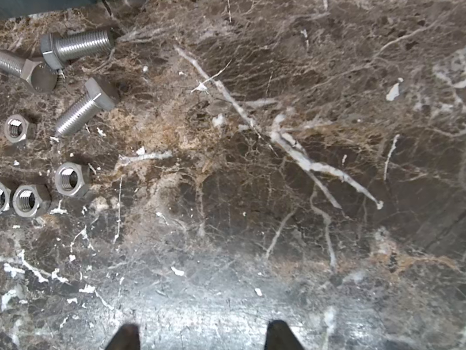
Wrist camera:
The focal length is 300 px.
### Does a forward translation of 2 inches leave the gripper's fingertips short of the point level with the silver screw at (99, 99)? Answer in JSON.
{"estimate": true}

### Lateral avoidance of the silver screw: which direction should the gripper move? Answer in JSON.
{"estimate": "right"}

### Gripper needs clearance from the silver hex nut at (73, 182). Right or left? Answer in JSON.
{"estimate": "right"}

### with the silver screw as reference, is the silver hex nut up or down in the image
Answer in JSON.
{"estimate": "down"}

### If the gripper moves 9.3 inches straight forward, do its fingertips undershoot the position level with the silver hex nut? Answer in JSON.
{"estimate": false}

